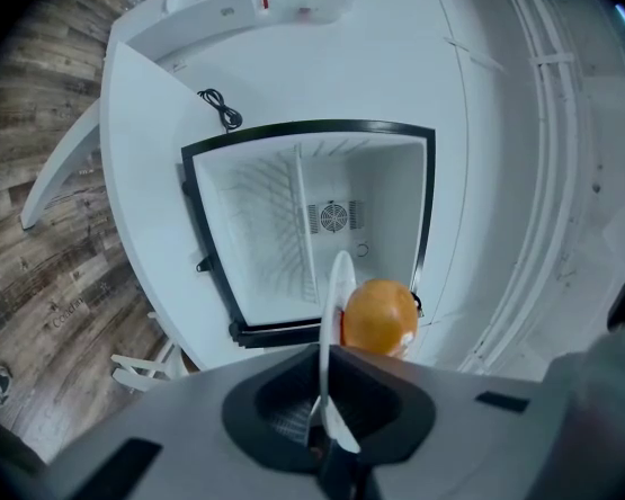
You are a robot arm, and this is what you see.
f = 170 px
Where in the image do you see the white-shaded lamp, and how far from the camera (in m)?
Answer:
no white-shaded lamp in this image
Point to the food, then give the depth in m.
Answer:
<377, 317>, 0.111m
